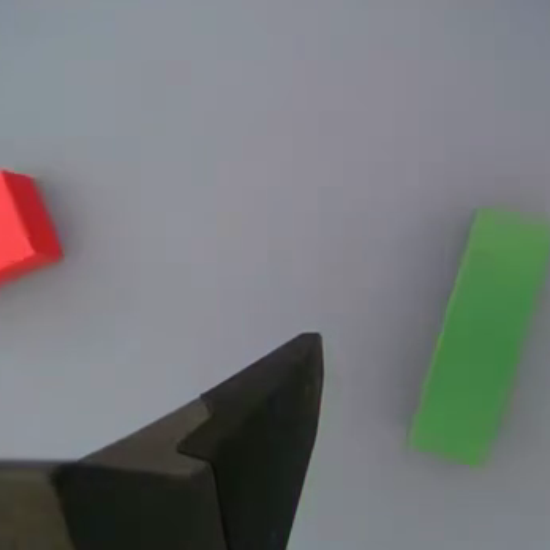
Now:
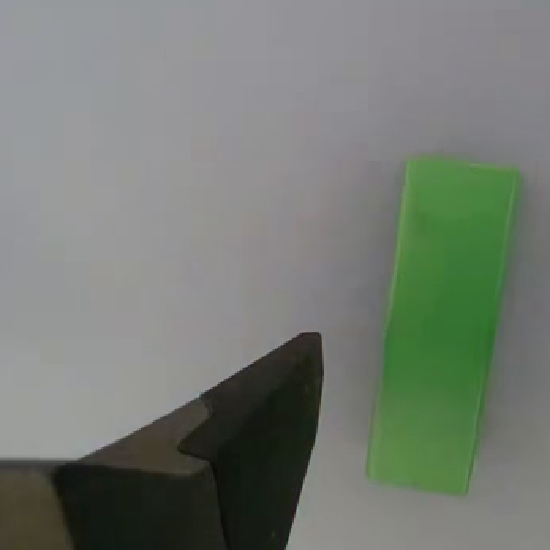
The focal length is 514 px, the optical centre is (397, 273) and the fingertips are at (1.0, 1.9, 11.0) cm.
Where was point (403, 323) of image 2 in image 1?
[456, 323]
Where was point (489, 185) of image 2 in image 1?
[531, 236]
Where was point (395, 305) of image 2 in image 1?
[452, 309]
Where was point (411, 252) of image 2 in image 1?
[468, 274]
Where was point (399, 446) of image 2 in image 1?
[438, 417]
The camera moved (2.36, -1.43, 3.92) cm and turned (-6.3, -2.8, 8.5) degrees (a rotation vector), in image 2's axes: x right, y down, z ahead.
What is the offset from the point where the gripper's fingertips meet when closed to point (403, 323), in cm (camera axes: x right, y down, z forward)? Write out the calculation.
Match in image 1: (456, 323)
Lens distortion: small
With the camera's turn undone = (456, 323) rotated by (6.3, 2.8, -8.5) degrees = (484, 256)
Parallax in x = 484 - 403 = 81 px
Pixels from centre = 484 - 397 = 87 px
Depth = (focal length * move right - pixels from centre * move ahead) / parallax = (514 * 2.36 - 87 * 3.92) / 81 = (1213.04 - 341.04) / 81 = 872 / 81 = 10.8 cm
Right of the camera = (x - centre x) * depth / focal length = (403 - 397) * 10.8 / 514 = 0.1 cm
Down from the camera = (y - centre y) * depth / focal length = (323 - 273) * 10.8 / 514 = 1.1 cm
From the fingertips = (right, down, depth) - fingertips = (0.1, 1.1, 10.8) - (1.0, 1.9, 11.0) = (-0.9, -0.8, -0.2) cm
Would the fingertips close on that exact spot? yes
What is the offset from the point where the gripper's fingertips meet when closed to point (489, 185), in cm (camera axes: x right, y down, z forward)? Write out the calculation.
Match in image 1: (531, 236)
Lens distortion: small
With the camera's turn undone = (531, 236) rotated by (6.3, 2.8, -8.5) degrees = (549, 156)
Parallax in x = 549 - 489 = 60 px
Pixels from centre = 549 - 397 = 152 px
Depth = (focal length * move right - pixels from centre * move ahead) / parallax = (514 * 2.36 - 152 * 3.92) / 60 = (1213.04 - 595.84) / 60 = 617.2 / 60 = 10.3 cm
Right of the camera = (x - centre x) * depth / focal length = (489 - 397) * 10.3 / 514 = 1.8 cm
Down from the camera = (y - centre y) * depth / focal length = (185 - 273) * 10.3 / 514 = -1.8 cm
From the fingertips = (right, down, depth) - fingertips = (1.8, -1.8, 10.3) - (1.0, 1.9, 11.0) = (0.8, -3.7, -0.7) cm
Would the fingertips close on that exact spot? no
